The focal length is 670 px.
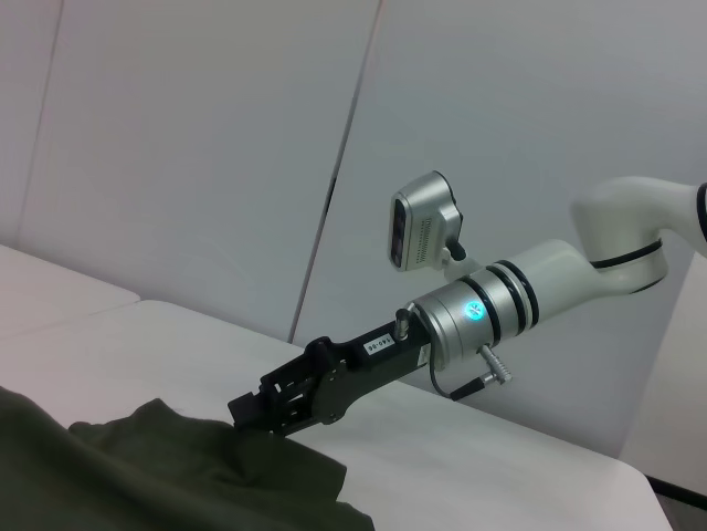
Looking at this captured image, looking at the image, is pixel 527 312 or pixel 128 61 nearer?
pixel 527 312

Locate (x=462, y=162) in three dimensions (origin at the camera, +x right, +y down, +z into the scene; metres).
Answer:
(0.134, -0.124, 0.775)

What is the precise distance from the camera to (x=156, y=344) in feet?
2.26

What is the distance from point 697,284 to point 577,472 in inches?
72.13

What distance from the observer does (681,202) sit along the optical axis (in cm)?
51.3

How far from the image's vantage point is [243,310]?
0.84 meters

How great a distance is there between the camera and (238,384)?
2.129ft

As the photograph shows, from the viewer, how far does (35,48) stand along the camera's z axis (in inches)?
33.23

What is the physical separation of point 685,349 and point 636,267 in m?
1.96

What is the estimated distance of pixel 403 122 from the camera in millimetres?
780

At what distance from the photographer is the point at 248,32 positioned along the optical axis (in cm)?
79.7

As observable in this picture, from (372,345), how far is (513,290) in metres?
0.12

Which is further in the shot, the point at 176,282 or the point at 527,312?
the point at 176,282

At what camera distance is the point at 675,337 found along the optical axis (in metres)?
2.27

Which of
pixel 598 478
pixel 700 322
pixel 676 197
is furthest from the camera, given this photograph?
pixel 700 322

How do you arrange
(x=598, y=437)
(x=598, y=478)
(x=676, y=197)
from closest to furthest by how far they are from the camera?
(x=676, y=197) → (x=598, y=478) → (x=598, y=437)

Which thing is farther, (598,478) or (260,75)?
(260,75)

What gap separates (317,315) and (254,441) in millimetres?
346

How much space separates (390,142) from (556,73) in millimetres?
195

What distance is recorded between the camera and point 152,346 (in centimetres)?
67.9

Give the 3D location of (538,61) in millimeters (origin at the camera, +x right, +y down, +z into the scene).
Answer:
(213, -229, 747)

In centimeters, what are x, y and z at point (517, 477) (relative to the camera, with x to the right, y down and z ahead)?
(15.8, 19.0, 62.0)

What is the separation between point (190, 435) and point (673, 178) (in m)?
0.57
